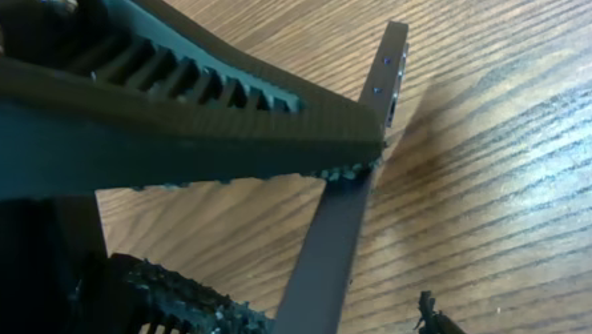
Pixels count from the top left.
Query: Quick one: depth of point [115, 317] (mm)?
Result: 132 mm
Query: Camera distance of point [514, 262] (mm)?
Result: 178 mm
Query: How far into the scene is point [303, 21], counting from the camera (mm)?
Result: 274 mm
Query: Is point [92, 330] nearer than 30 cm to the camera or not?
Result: yes
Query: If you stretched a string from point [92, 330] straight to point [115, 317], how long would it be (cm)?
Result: 0.7 cm
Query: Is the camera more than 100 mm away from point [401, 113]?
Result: yes
